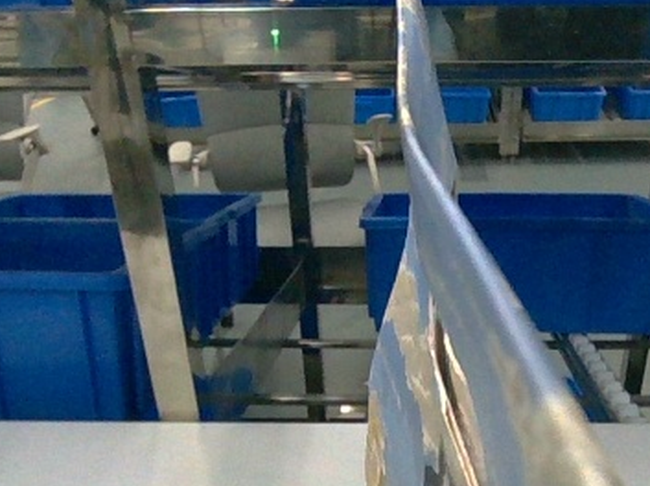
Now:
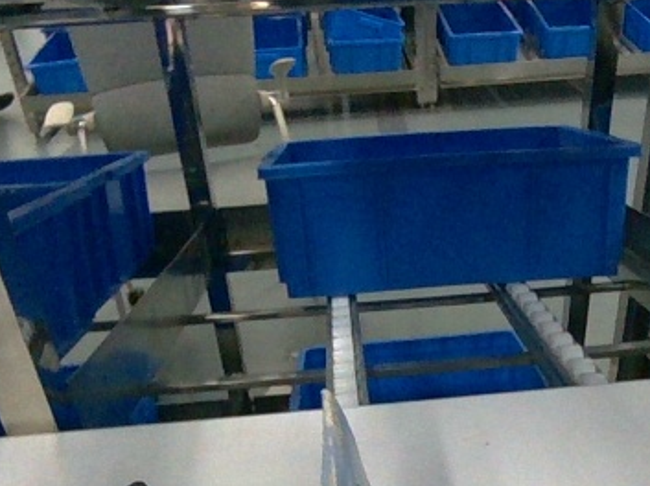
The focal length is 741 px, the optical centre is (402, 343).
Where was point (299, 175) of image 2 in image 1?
[394, 227]
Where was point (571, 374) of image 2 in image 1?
[617, 416]
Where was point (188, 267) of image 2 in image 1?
[289, 297]
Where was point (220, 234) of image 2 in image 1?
[315, 270]
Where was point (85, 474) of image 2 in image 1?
[222, 455]
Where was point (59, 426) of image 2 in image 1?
[201, 418]
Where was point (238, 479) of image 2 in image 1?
[340, 470]
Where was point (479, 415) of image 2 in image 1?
hidden
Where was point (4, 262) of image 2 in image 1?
[180, 288]
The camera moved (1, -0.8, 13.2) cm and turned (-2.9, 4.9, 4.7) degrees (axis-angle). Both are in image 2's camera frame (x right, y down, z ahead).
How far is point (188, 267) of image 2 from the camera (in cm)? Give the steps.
In image 1: (289, 297)
Lens distortion: small
Without the rotation = (289, 297) rotated by (2.9, -4.9, -4.7) degrees = (218, 270)
Shift in x = 218 - 188 = 30 px
Pixels from centre = 218 - 402 = -184 px
Depth = (focal length * move right - pixels from centre * move ahead) / shift = (741 * 1 - (-184) * 13.2) / 30 = (741 - (-2428.8)) / 30 = 3169.8 / 30 = 105.7 cm
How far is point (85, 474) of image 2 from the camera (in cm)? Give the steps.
In image 1: (222, 455)
Lens distortion: small
Without the rotation = (222, 455) rotated by (2.9, -4.9, -4.7) degrees = (163, 436)
Shift in x = 163 - 85 = 78 px
Pixels from centre = 163 - 402 = -239 px
Depth = (focal length * move right - pixels from centre * move ahead) / shift = (741 * 1 - (-239) * 13.2) / 78 = (741 - (-3154.8)) / 78 = 3895.8 / 78 = 49.9 cm
